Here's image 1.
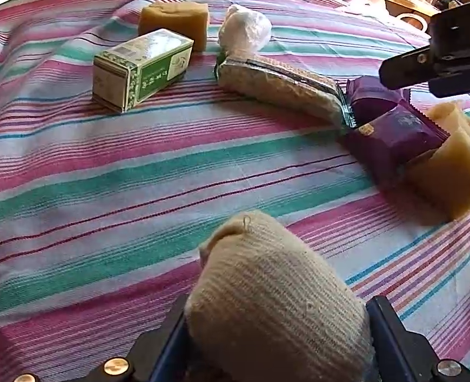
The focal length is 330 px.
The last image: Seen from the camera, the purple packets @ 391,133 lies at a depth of 19.8 centimetres.
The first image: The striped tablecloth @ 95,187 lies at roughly 15.4 centimetres from the camera.
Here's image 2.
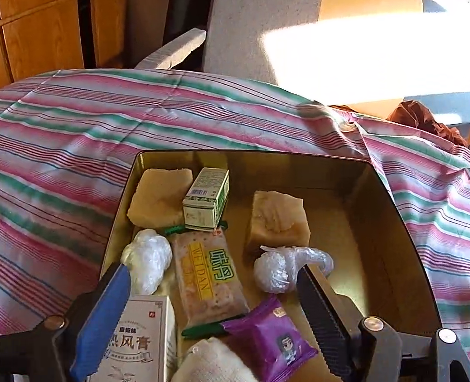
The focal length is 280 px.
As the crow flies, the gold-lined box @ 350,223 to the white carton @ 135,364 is 27.1 centimetres.
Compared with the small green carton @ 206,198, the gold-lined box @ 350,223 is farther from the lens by 5.9 centimetres.
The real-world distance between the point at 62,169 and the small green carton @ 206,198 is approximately 21.9 centimetres.
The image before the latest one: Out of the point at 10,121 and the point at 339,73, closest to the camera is the point at 10,121.
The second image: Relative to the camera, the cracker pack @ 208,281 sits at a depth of 22.0 centimetres.
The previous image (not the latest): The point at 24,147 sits 16.0 centimetres from the camera.
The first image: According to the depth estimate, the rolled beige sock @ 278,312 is 8.7 centimetres from the camera.
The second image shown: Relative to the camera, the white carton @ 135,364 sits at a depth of 13.9 centimetres.
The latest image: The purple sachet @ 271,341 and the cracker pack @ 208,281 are 7.5 centimetres apart.
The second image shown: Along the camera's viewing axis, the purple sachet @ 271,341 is 17.0 centimetres out.
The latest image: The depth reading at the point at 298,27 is 81.9 centimetres.
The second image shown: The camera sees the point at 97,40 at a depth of 90.7 centimetres.
